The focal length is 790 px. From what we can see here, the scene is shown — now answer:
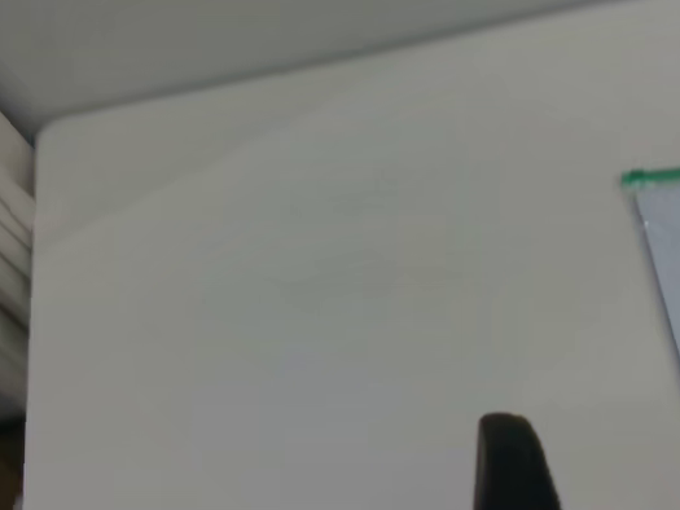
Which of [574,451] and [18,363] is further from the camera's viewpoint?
[18,363]

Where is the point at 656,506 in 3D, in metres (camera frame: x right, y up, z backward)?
(0.236, -0.189, -0.582)

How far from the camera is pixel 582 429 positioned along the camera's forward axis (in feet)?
2.024

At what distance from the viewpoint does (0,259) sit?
31.08 inches

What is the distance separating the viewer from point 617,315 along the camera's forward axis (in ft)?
2.153

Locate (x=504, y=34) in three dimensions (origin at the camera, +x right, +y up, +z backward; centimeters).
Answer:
(16.8, 22.5, -81.8)

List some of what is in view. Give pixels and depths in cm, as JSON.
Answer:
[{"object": "pale table", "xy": [312, 329], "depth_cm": 69.4}]

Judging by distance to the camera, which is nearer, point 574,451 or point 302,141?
point 574,451

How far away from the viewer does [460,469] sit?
10.3 cm

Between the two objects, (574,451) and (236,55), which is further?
(236,55)

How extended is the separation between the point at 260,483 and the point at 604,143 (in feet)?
1.427

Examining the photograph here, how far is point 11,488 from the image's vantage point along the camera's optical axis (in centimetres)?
156.8

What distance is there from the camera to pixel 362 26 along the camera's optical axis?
822 mm

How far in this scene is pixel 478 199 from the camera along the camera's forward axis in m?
0.730

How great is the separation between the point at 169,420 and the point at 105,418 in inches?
2.20

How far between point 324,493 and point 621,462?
0.232 metres

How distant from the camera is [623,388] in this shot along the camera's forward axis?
2.057ft

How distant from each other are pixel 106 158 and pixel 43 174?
0.214 feet
